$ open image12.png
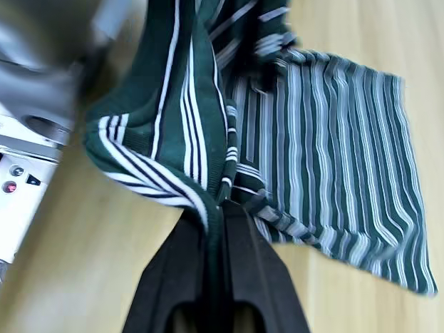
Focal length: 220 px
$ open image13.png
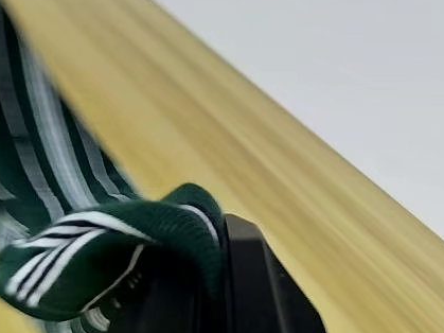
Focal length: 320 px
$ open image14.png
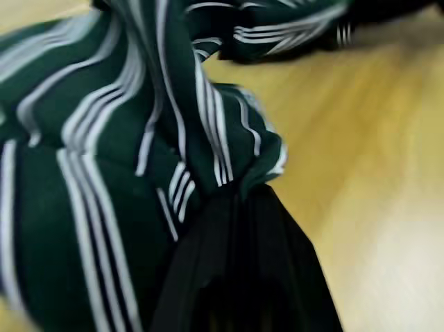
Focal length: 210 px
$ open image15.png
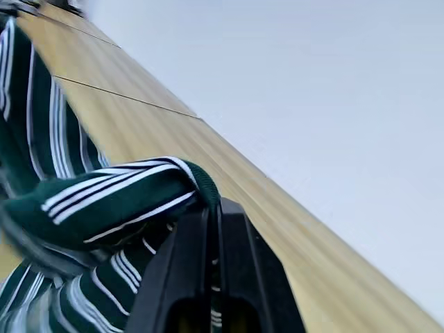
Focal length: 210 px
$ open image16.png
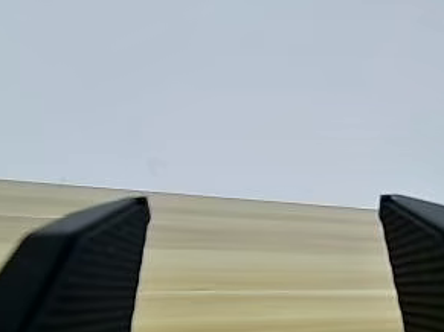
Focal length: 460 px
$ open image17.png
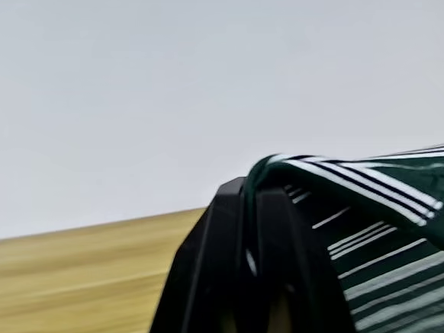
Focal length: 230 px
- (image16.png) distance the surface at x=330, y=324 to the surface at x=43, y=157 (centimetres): 41.0
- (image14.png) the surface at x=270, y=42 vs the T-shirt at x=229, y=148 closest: T-shirt at x=229, y=148
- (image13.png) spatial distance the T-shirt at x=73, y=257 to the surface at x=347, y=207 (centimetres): 48.0
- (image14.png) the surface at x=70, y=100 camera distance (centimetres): 12.7
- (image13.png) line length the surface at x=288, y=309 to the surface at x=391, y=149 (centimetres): 50.6
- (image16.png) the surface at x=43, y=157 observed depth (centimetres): 58.5
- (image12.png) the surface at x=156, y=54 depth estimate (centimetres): 13.0
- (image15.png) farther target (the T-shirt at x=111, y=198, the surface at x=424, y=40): surface at x=424, y=40
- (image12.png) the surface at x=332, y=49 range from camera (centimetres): 34.4
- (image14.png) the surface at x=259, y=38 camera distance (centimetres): 16.8
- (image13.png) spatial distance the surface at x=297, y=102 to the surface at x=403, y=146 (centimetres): 18.2
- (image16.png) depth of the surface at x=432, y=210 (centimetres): 8.0
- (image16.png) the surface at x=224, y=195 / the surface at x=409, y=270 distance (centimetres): 59.8
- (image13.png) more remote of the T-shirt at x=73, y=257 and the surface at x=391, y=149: surface at x=391, y=149
